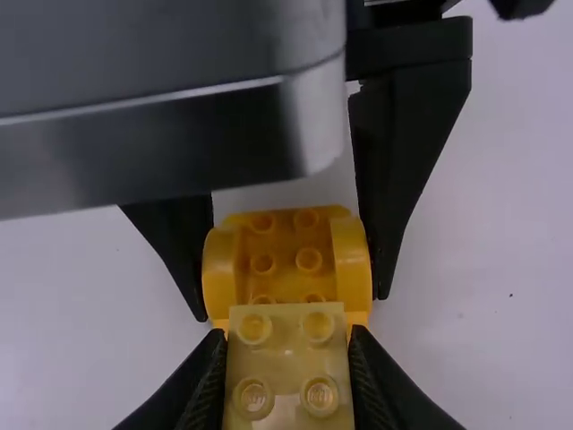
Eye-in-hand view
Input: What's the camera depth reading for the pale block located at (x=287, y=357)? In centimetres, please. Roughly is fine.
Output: 9
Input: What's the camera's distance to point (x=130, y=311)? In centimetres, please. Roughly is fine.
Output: 14
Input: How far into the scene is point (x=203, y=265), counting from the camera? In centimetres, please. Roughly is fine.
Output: 11
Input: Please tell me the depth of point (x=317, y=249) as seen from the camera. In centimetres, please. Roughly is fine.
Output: 12
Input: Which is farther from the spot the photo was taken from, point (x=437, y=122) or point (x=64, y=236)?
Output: point (x=64, y=236)
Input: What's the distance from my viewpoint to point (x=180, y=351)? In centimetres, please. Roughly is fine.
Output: 13
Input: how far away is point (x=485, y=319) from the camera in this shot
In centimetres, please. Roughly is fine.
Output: 13
